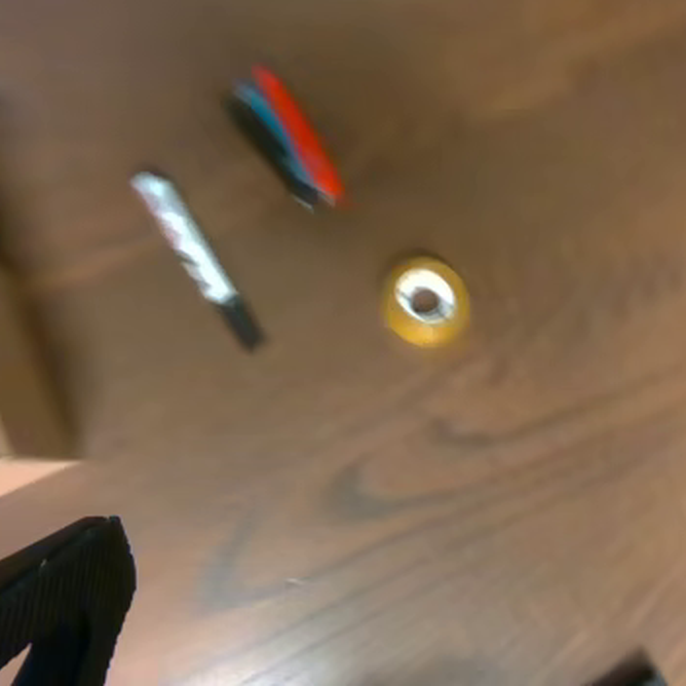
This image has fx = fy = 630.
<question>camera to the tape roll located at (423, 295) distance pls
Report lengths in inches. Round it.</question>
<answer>Looks like 17 in.</answer>
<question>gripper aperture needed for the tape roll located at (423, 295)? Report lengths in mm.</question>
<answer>It's about 59 mm across.</answer>
